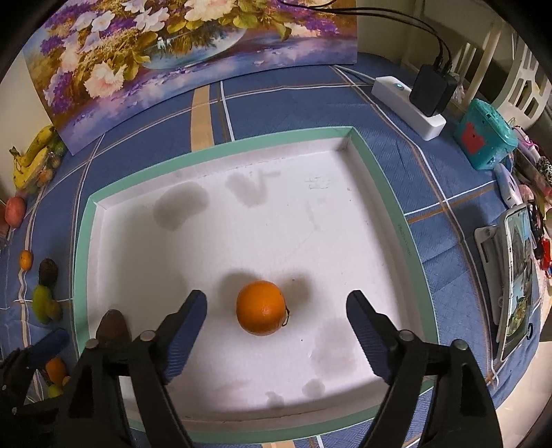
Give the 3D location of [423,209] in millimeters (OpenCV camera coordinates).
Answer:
(142, -26, 165)

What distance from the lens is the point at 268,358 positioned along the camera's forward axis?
131 mm

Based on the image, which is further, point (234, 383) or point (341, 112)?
point (341, 112)

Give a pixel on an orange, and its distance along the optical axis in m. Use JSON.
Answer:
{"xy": [260, 307], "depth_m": 0.114}

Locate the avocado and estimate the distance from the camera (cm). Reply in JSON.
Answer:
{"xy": [112, 326], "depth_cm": 12.2}

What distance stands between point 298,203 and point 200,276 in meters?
0.10

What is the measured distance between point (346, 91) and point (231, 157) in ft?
0.66

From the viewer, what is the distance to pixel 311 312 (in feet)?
0.47

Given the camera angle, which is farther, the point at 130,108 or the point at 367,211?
the point at 130,108

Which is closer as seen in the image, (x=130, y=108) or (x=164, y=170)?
(x=164, y=170)

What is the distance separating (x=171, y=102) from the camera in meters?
0.25

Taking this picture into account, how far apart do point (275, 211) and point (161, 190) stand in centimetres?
11.7

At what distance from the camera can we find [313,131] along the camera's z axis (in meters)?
0.17

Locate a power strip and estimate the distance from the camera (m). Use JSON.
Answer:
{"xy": [407, 103], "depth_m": 0.193}

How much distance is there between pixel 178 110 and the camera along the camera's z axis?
237mm

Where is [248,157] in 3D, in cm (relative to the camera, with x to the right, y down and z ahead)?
(-2.5, -7.2, 18.3)

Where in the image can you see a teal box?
(484, 138)

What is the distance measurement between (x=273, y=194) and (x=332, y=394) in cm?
16.7

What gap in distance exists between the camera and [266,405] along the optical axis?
118 mm

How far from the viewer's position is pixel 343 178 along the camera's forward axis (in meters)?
0.18

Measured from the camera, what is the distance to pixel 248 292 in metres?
0.12
